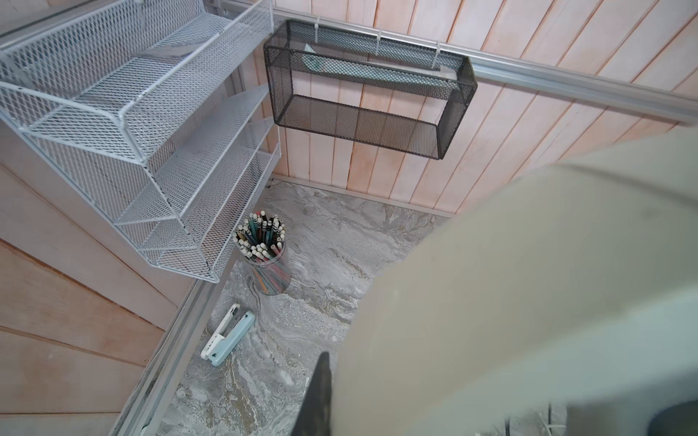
lens-to-point at [597, 87] distance	435 mm
lens-to-point at [274, 405] distance	443 mm
lens-to-point at [55, 341] distance	320 mm
